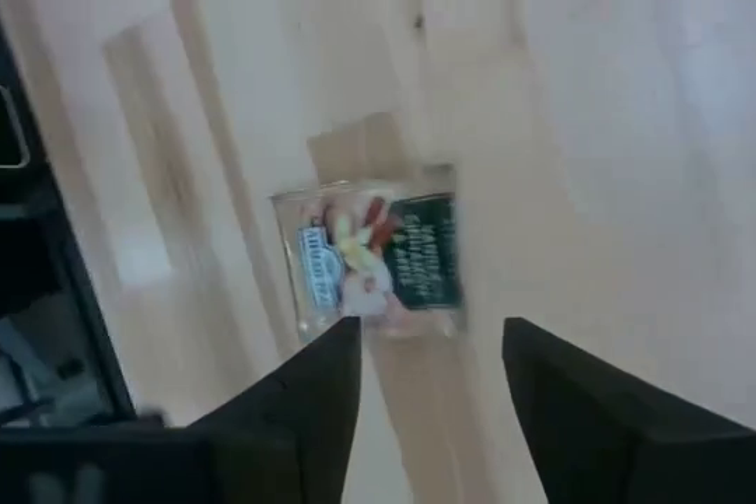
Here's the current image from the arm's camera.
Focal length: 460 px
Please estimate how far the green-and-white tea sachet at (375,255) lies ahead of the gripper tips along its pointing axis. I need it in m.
Around 0.071 meters
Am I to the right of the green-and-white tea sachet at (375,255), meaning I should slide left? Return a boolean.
True
